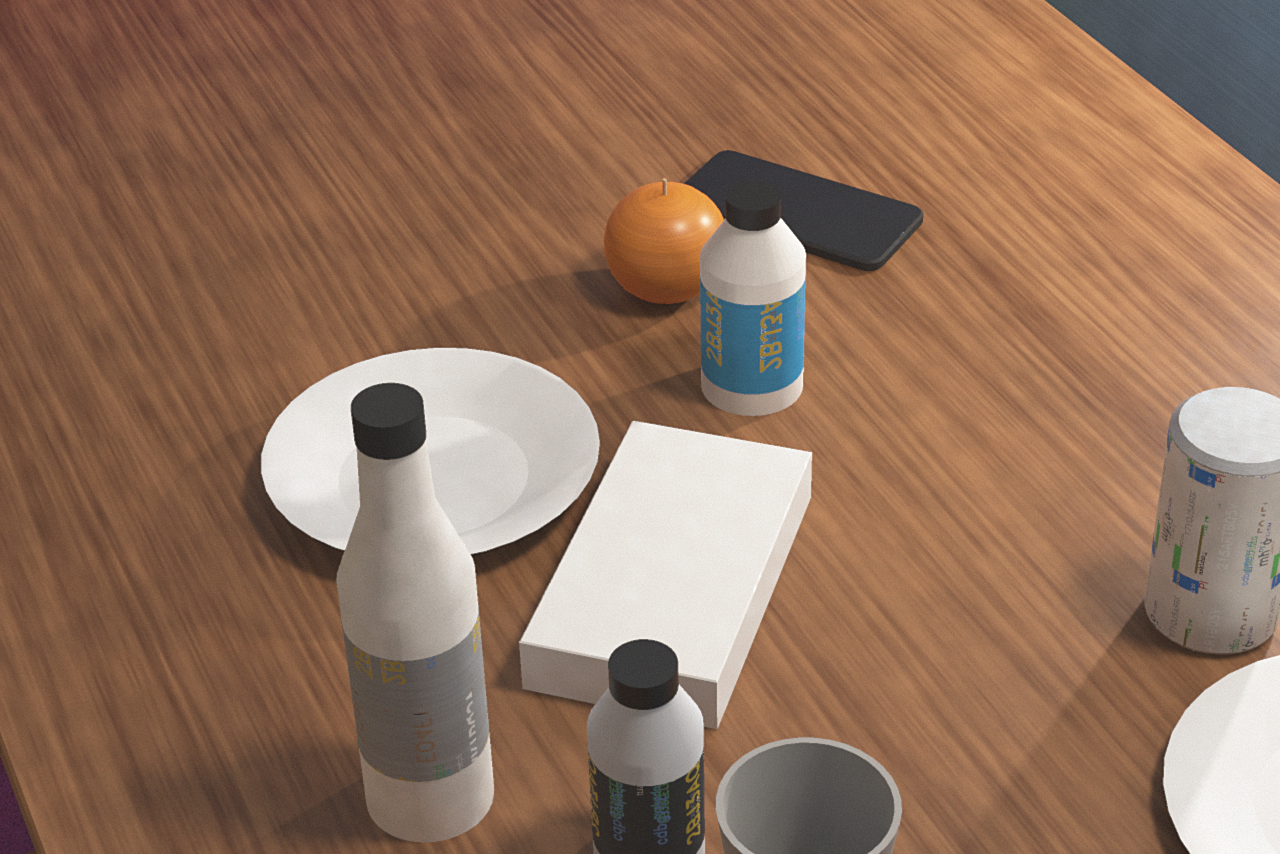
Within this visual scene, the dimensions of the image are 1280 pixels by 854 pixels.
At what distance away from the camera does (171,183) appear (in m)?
1.571

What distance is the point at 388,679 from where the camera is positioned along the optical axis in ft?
3.481

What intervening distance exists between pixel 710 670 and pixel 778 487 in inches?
5.51

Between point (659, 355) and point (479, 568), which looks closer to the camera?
point (479, 568)

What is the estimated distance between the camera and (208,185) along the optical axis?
156.8 cm

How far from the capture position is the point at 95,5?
1.760 meters

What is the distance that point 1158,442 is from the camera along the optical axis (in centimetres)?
134.0

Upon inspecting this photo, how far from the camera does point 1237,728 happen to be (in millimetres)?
1153

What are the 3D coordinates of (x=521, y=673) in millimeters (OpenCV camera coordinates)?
(-58, 120, 1193)

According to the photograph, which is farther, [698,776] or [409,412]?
[698,776]

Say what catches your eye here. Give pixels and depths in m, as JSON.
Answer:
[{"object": "can", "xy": [1218, 524], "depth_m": 1.153}]

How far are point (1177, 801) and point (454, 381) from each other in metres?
0.478

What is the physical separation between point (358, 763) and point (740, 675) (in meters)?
0.191

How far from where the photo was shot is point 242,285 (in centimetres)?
147.9

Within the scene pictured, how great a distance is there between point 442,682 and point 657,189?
17.73 inches

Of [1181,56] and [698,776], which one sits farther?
[1181,56]

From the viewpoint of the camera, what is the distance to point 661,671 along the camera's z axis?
3.401 ft

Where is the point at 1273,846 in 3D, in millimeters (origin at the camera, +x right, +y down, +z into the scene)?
(286, 189, 1104)
